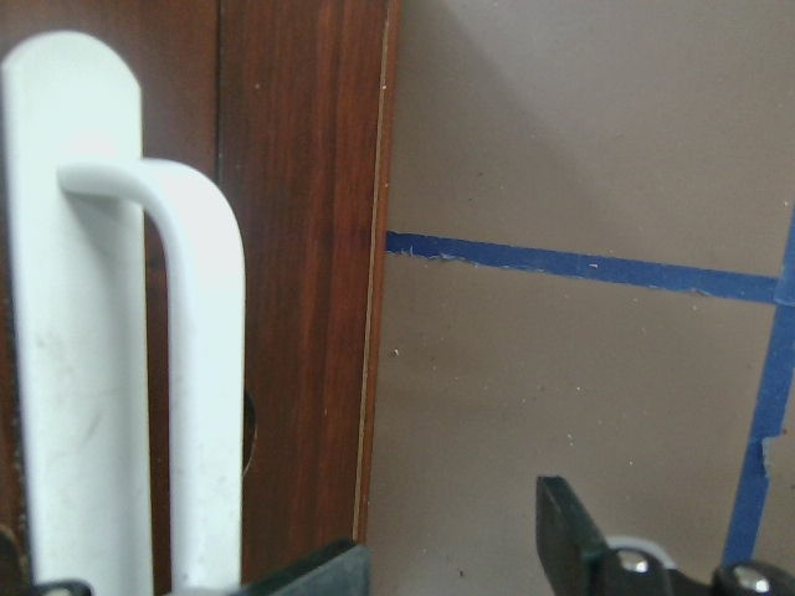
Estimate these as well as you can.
need to line the fingers up with the shut drawer at (x=298, y=248), which way, left or right? Answer: Left.
Project the fingertip-to-shut drawer at (x=298, y=248) vector onto the approach axis: how long is it? Answer: Roughly 4.2 cm.
In the gripper's own frame, where vertically is the shut drawer at (x=298, y=248) compared with the gripper's line of pointing? Answer: 7.1 cm up.
